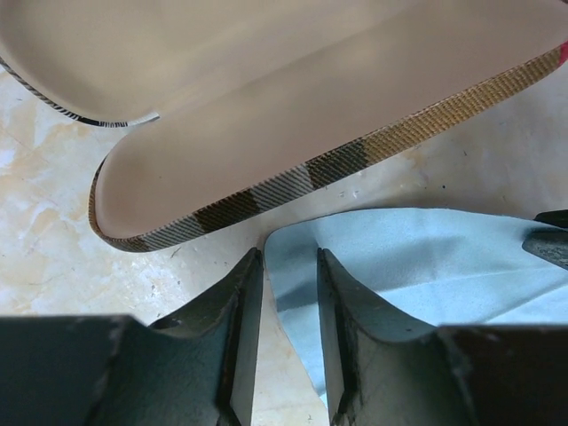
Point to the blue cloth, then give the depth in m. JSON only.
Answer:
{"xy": [427, 265], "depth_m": 0.158}

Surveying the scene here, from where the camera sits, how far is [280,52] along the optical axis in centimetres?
13.7

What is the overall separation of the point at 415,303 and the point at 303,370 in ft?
0.204

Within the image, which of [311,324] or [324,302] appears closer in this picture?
[324,302]

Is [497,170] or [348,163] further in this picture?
[497,170]

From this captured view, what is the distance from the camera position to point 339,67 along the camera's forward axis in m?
0.139

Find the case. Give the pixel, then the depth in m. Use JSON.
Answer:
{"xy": [266, 134], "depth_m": 0.134}

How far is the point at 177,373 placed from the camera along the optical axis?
0.044 m

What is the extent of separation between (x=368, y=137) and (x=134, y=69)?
99mm

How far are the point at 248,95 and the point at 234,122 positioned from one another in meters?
0.013

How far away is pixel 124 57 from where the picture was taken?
0.130 m

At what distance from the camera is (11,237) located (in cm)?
14.5

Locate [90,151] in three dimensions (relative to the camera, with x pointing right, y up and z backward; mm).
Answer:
(-80, 25, -140)

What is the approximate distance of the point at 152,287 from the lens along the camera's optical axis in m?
0.153

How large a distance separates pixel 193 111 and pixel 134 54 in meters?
0.030

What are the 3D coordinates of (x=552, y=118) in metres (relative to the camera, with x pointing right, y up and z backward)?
(0.114, 0.041, -0.148)

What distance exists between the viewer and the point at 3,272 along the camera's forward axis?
0.484ft

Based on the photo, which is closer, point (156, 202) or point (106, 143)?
point (156, 202)

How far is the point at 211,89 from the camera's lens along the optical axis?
5.43 inches
